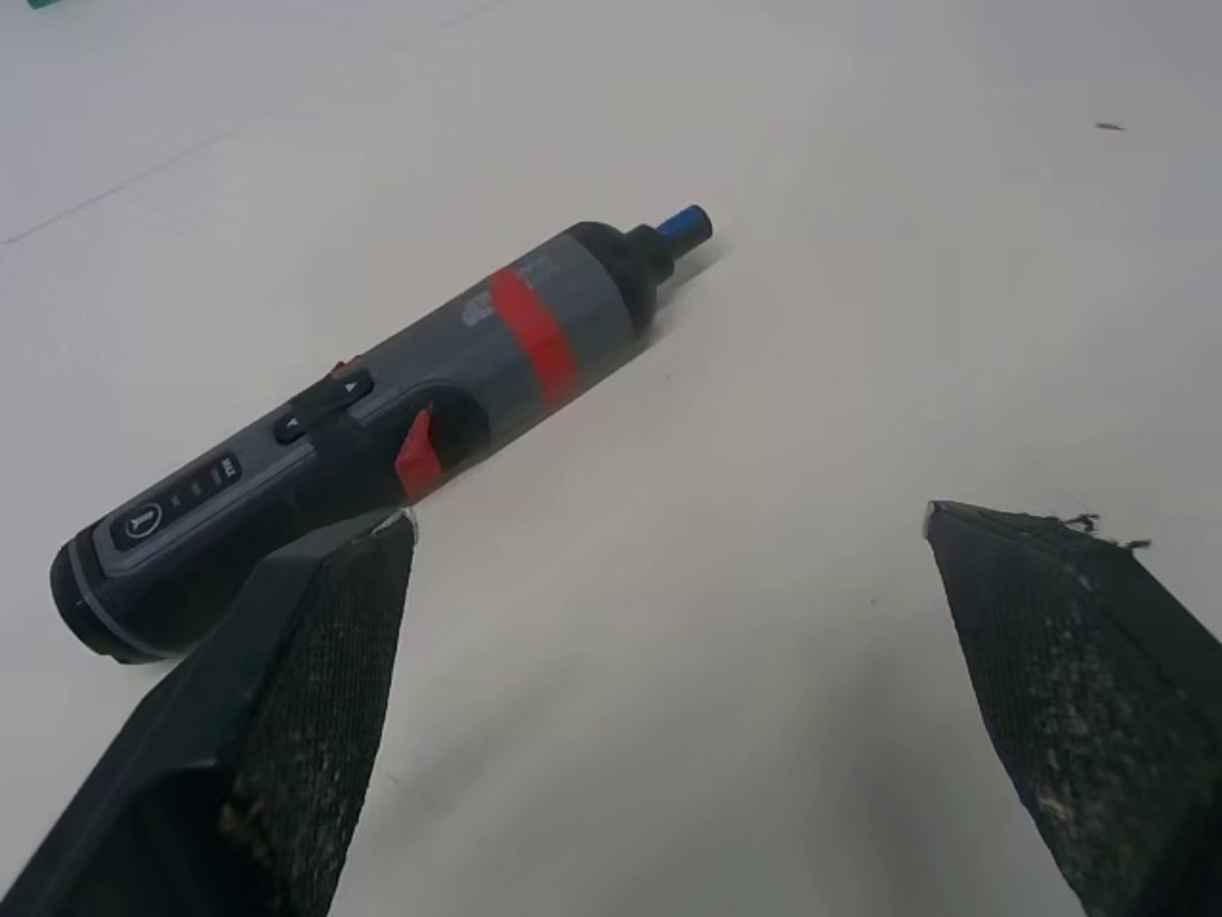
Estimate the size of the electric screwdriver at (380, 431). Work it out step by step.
Real size ≈ 17.4 cm
Edge pixels: (73, 630), (709, 220)
Size in pixels = √((709 − 73)² + (630 − 220)²) = 757 px
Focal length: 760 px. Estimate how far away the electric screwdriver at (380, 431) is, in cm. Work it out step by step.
Depth = focal length × real size / size in pixels = 760 × 17.4 / 757 = 17.5 cm
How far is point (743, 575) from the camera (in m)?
0.144
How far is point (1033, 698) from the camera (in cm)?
7.6
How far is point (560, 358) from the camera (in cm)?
17.6
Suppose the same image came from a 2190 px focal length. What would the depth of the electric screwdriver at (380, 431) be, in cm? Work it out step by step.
Depth = focal length × real size / size in pixels = 2190 × 17.4 / 757 = 50.3 cm
